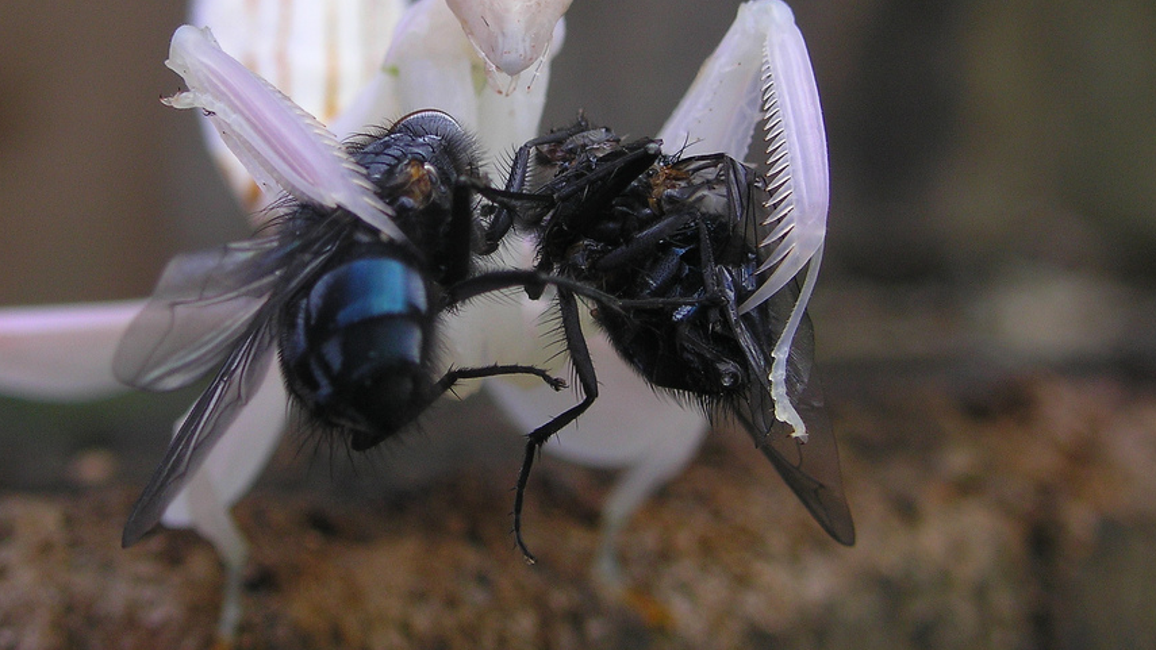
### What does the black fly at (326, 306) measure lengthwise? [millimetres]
about 15 mm

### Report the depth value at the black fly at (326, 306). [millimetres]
about 39 mm

